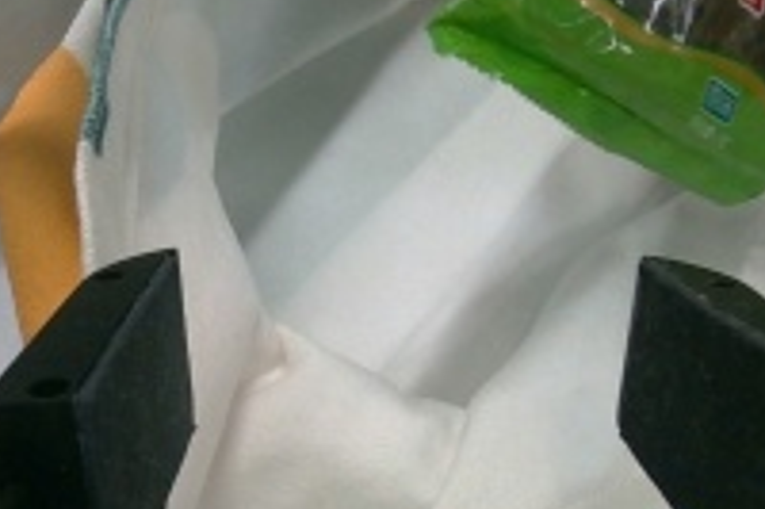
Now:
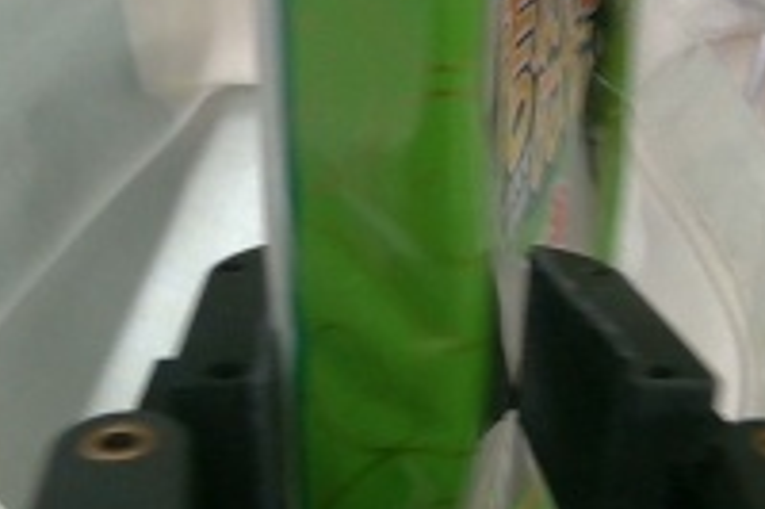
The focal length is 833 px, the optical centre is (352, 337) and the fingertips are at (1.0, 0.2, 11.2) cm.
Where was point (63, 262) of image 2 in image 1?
[277, 89]
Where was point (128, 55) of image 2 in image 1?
out of view
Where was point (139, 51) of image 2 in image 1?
out of view
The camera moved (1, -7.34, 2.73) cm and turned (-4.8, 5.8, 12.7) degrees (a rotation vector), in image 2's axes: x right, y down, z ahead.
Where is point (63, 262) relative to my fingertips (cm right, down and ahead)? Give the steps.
In image 1: (277, 89)
Lens distortion: small
Corrected for the turn = (277, 89) rotated by (4.8, -5.8, -12.7) degrees = (125, 40)
Shift in y = 40 - 262 = -222 px
Pixels from centre = 40 - 337 = -297 px
Depth = (focal length · move down - pixels from centre · move ahead) / shift = (833 · (-7.34) - (-297) · 2.73) / (-222) = (-6114.22 - (-810.81)) / (-222) = -5303.41 / (-222) = 23.9 cm
Right of the camera = (x - centre x) · depth / focal length = (63 - 352) · 23.9 / 833 = -8.3 cm
Down from the camera = (y - centre y) · depth / focal length = (262 - 337) · 23.9 / 833 = -2.2 cm
From the fingertips = (right, down, depth) - fingertips = (-8.3, -2.2, 23.9) - (1.0, 0.2, 11.2) = (-9.3, -2.4, 12.7) cm
Between the fingers? no
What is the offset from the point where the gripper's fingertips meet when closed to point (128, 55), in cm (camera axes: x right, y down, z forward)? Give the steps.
In image 1: out of view, so can't triangulate
Estimated depth ≈ 24.5 cm
Right of the camera = (x - centre x) · depth / focal length = (128 - 352) · 24.5 / 833 = -6.6 cm
Down from the camera = (y - centre y) · depth / focal length = (55 - 337) · 24.5 / 833 = -8.3 cm
From the fingertips = (right, down, depth) - fingertips = (-6.6, -8.3, 24.5) - (1.0, 0.2, 11.2) = (-7.6, -8.5, 13.3) cm
Between the fingers? no
